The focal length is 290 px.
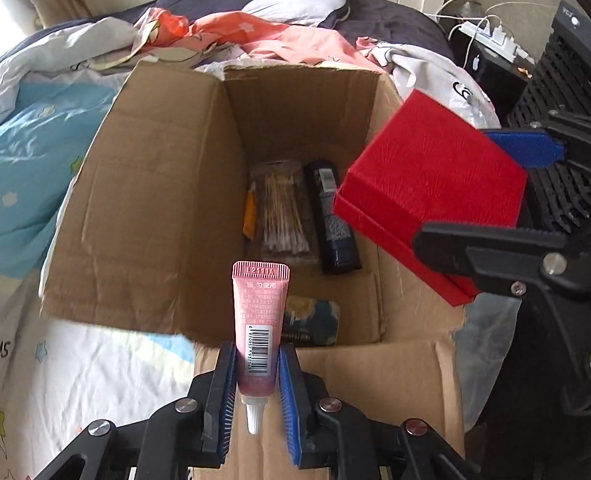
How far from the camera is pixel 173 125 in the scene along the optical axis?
18.9 centimetres

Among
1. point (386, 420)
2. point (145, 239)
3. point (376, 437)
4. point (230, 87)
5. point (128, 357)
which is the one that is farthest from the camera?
point (128, 357)

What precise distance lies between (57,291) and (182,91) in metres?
0.18

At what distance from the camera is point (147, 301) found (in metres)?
0.14

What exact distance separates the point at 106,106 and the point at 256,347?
479mm

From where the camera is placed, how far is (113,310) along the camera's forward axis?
126mm

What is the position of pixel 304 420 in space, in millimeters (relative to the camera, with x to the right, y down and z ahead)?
(4, 51, 69)

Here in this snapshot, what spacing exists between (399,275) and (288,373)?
208 millimetres

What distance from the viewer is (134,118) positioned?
0.570 feet

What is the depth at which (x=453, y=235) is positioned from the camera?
3.06 inches

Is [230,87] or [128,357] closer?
[230,87]

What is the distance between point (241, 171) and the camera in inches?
12.67

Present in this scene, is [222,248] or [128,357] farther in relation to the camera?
[128,357]

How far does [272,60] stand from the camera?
0.36 m

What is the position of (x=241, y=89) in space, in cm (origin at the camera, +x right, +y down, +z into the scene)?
(-4.9, -15.5, 25.9)

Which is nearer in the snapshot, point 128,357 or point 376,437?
point 376,437

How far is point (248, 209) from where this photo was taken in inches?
13.02

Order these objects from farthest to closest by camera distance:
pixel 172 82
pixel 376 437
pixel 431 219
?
pixel 172 82 > pixel 431 219 > pixel 376 437

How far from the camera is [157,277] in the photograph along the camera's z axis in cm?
14.6

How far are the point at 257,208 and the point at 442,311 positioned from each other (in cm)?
23.8

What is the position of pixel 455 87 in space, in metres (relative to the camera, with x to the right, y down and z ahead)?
(0.248, -0.238, 0.340)

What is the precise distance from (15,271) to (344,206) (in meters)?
0.46
